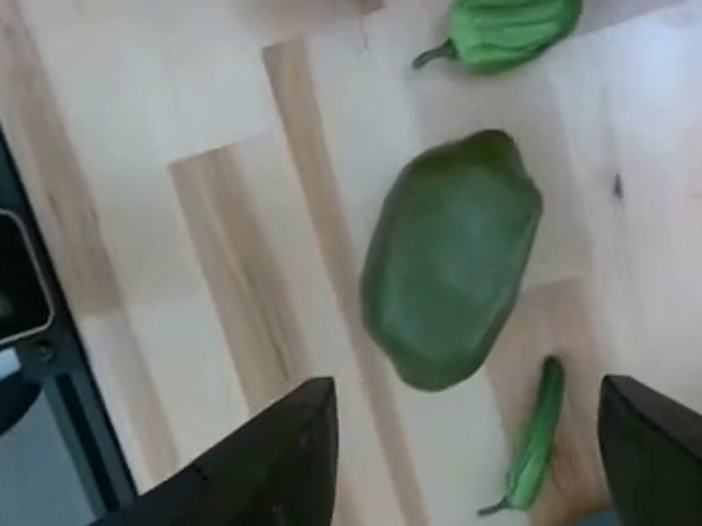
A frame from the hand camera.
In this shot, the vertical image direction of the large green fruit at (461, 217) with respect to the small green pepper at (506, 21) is down.
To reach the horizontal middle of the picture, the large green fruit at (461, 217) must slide left.
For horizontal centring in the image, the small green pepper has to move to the left.
